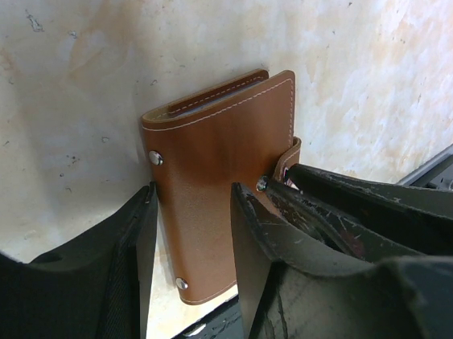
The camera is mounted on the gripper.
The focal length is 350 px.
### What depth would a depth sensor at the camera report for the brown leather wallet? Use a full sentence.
From the lens, the brown leather wallet is about 6 inches away.

